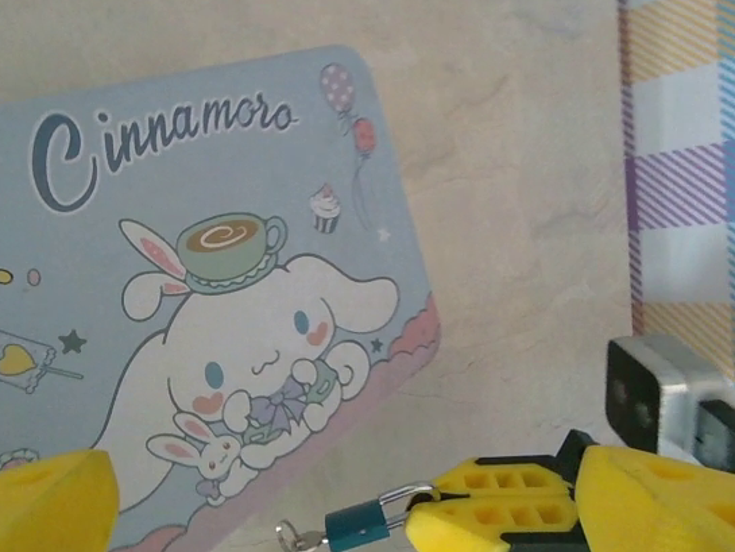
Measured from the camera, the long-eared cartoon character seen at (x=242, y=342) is 158 mm away.
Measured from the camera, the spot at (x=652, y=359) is 200 mm away.
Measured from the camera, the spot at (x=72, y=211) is 124 mm away.
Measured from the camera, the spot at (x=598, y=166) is 533 mm away.
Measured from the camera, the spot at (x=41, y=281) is 119 mm away.
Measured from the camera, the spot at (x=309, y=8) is 276 mm away.
